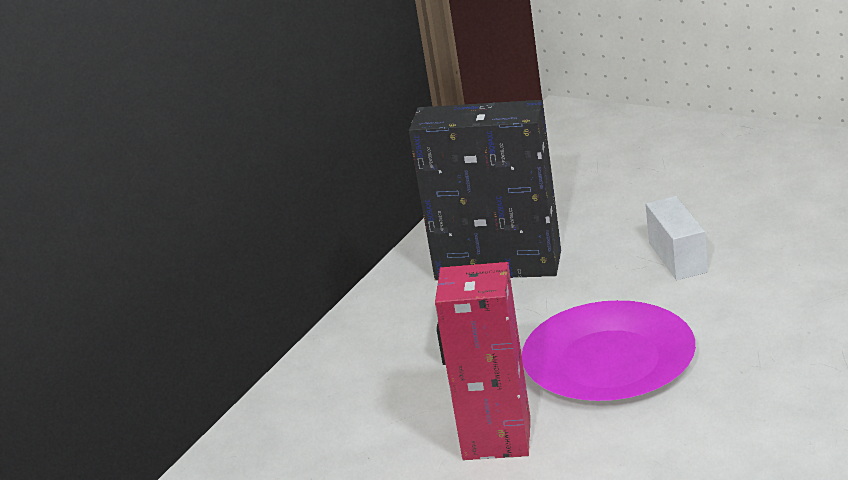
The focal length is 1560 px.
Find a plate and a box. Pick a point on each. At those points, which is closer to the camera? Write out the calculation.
Plate: at (608, 350), depth ≈ 179.3 cm
Box: at (483, 360), depth ≈ 159.5 cm
Depths: 159.5 < 179.3
Closer: box
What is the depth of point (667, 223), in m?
1.907
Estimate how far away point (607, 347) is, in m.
1.798
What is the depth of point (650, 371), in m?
1.746
